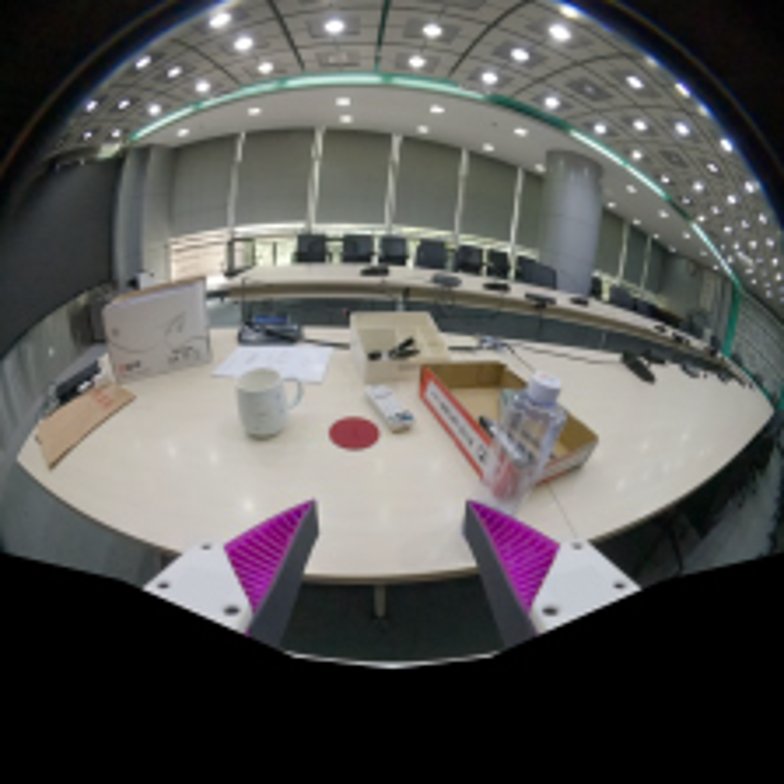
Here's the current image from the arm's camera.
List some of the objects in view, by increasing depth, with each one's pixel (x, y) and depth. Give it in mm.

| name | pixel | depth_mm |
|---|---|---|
| clear plastic bottle | [533, 421] | 255 |
| white mug | [260, 400] | 461 |
| red round coaster | [355, 432] | 545 |
| white remote control | [397, 418] | 556 |
| white cardboard box | [152, 330] | 589 |
| orange cardboard box | [456, 393] | 704 |
| white cardboard box | [369, 330] | 749 |
| white paper sheet | [309, 365] | 757 |
| black office chair | [526, 271] | 3335 |
| black office chair | [621, 295] | 3392 |
| black office chair | [309, 246] | 4365 |
| black office chair | [355, 246] | 4466 |
| black office chair | [428, 253] | 4718 |
| black office chair | [393, 250] | 4768 |
| black office chair | [470, 260] | 5106 |
| black office chair | [498, 264] | 5493 |

